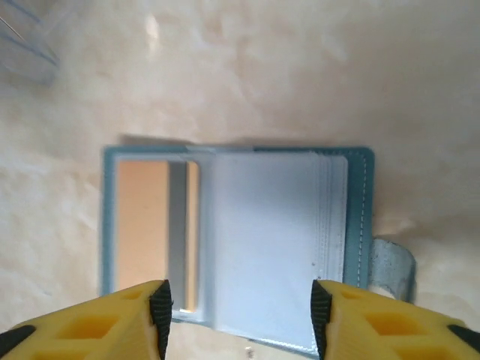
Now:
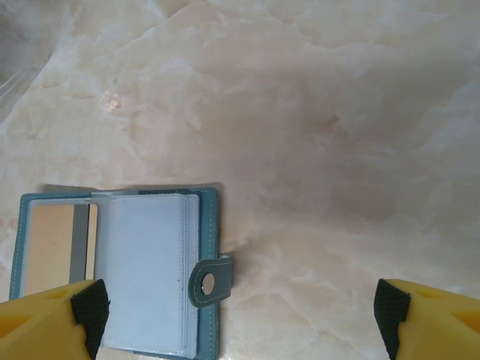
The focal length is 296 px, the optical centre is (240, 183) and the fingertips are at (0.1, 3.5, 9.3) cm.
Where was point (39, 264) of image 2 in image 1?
[130, 230]
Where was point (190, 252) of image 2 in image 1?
[333, 232]
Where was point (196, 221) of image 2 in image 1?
[343, 192]
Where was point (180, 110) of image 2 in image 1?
[313, 34]
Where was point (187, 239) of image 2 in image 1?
[328, 215]
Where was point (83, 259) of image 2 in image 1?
[183, 228]
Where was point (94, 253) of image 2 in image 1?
[197, 222]
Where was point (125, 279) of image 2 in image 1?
[240, 256]
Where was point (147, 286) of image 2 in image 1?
[270, 268]
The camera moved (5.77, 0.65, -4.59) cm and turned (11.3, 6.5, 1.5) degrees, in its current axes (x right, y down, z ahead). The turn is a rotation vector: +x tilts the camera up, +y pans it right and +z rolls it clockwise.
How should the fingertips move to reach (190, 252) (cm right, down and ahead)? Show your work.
Same point in image 1: (333, 232)
Lens distortion: small
Corrected for the turn = (333, 232) rotated by (-11.3, -6.5, -1.5) degrees = (303, 290)
Disparity in x = 303 - 190 = 113 px
Pixels from centre = 303 - 240 = 63 px
Depth = (focal length × move right - pixels from centre × move ahead) / disparity = (296 × 5.77 - 63 × (-4.59)) / 113 = (1707.92 - (-289.17)) / 113 = 1997.09 / 113 = 17.7 cm
Right of the camera = (x - centre x) × depth / focal length = (190 - 240) × 17.7 / 296 = -3.0 cm
Down from the camera = (y - centre y) × depth / focal length = (252 - 183) × 17.7 / 296 = 4.1 cm
From the fingertips = (right, down, depth) - fingertips = (-3.0, 4.1, 17.7) - (0.1, 3.5, 9.3) = (-3.1, 0.6, 8.4) cm
Between the fingers? no
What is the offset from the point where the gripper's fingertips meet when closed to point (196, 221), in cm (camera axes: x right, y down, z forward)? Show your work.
Same point in image 1: (343, 192)
Lens distortion: small
Corrected for the turn = (343, 192) rotated by (-11.3, -6.5, -1.5) degrees = (310, 248)
Disparity in x = 310 - 196 = 114 px
Pixels from centre = 310 - 240 = 70 px
Depth = (focal length × move right - pixels from centre × move ahead) / disparity = (296 × 5.77 - 70 × (-4.59)) / 114 = (1707.92 - (-321.3)) / 114 = 2029.22 / 114 = 17.8 cm
Right of the camera = (x - centre x) × depth / focal length = (196 - 240) × 17.8 / 296 = -2.6 cm
Down from the camera = (y - centre y) × depth / focal length = (221 - 183) × 17.8 / 296 = 2.3 cm
From the fingertips = (right, down, depth) - fingertips = (-2.6, 2.3, 17.8) - (0.1, 3.5, 9.3) = (-2.7, -1.2, 8.5) cm
Between the fingers? no
